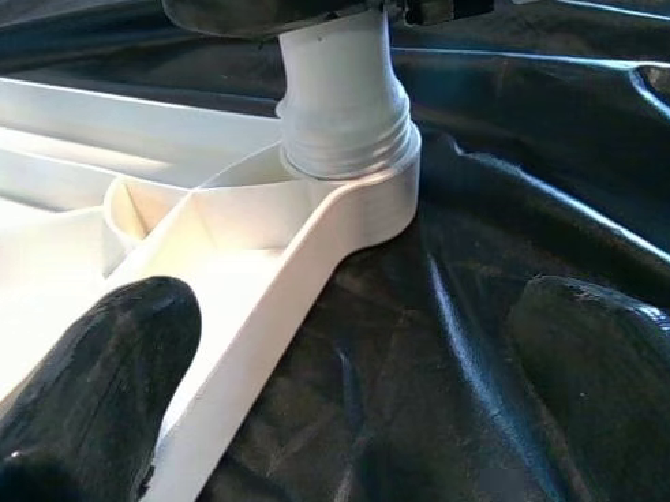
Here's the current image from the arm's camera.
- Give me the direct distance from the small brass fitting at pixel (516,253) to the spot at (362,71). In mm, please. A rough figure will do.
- I can't see the small brass fitting here.
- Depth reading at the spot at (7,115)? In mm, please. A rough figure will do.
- Somewhere near 281 mm.
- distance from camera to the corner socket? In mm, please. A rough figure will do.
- Approximately 189 mm.
